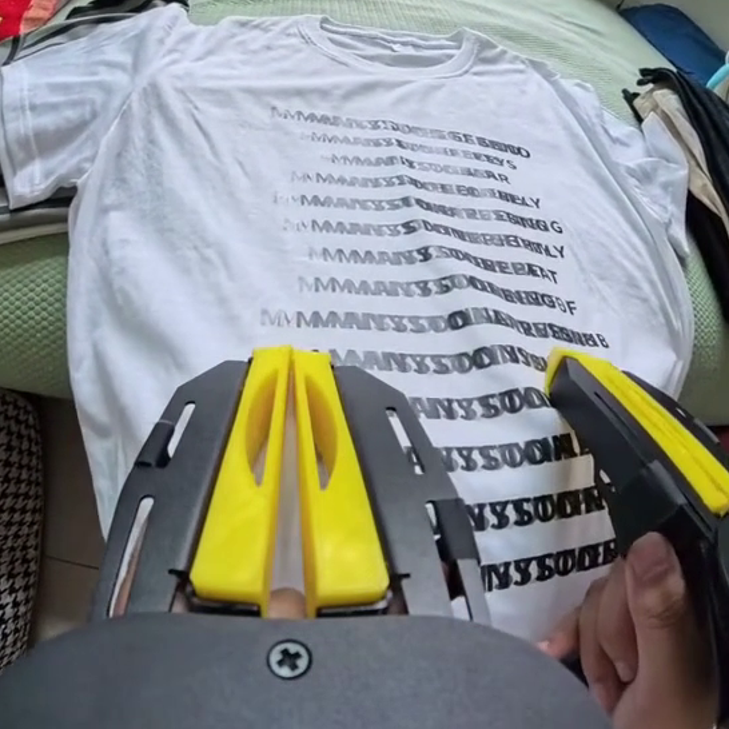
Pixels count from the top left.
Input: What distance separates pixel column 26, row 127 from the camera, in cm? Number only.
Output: 21.1
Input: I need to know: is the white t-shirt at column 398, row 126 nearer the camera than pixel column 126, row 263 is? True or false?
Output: false
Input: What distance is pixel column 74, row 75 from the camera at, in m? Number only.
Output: 0.233
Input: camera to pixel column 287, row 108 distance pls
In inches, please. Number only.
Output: 12.9
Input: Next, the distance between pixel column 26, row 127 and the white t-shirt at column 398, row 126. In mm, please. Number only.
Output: 371
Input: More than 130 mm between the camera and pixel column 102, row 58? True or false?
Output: true
